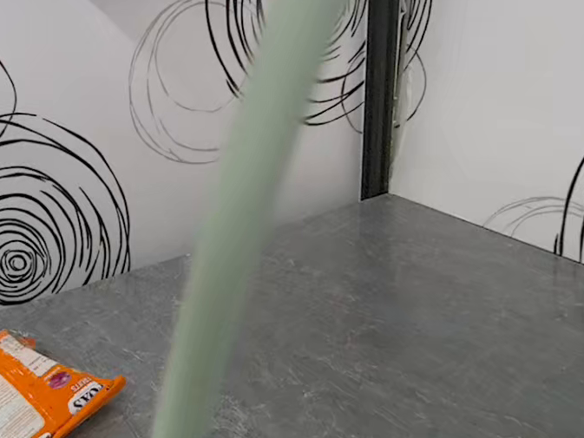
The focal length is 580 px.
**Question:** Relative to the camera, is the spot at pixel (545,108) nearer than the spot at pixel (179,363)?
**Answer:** No.

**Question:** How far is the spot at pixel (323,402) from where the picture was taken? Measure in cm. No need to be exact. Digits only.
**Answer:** 47

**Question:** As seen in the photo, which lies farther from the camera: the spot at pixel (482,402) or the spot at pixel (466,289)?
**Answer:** spot at pixel (466,289)

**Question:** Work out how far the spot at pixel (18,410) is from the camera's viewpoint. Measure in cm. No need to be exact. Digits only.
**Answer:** 39

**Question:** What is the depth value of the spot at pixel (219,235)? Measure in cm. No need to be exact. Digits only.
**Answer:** 6

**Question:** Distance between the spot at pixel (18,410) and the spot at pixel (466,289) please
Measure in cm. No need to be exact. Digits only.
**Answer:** 45

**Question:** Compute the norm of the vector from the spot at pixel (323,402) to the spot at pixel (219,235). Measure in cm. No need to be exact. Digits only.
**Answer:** 42

